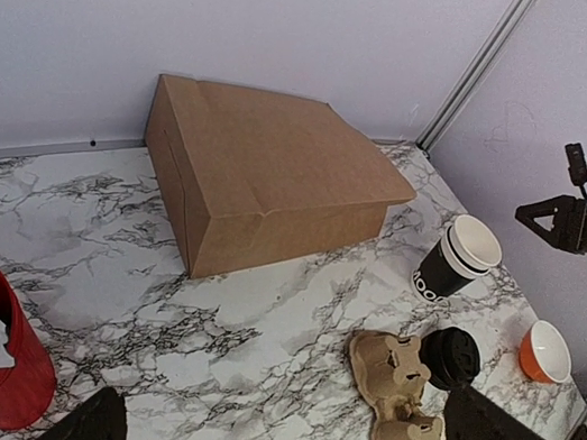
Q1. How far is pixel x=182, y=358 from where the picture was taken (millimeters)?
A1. 371

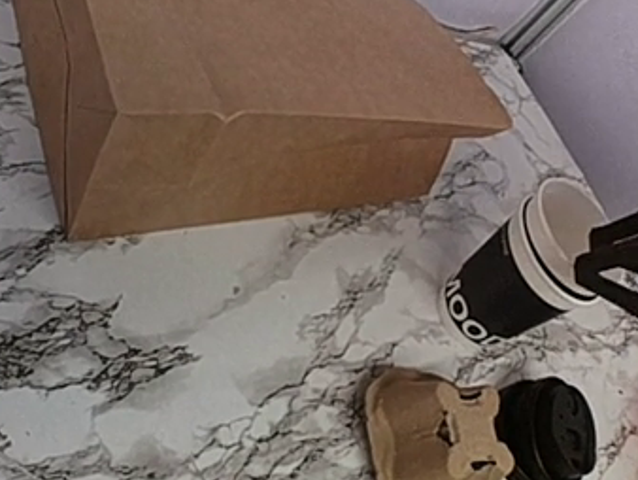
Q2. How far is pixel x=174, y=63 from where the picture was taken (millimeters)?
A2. 312

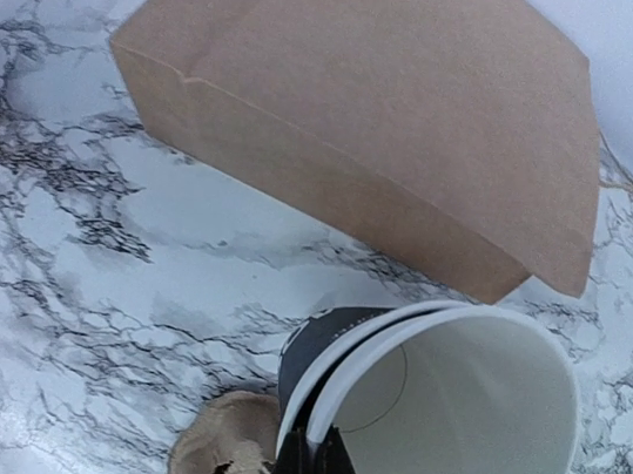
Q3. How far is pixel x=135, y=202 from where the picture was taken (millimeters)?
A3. 288

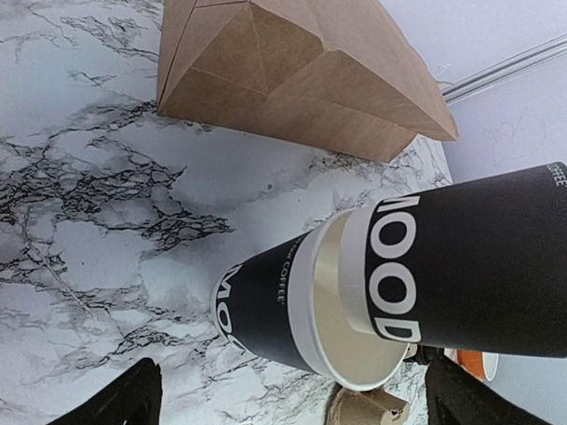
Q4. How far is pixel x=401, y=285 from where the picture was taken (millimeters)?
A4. 102

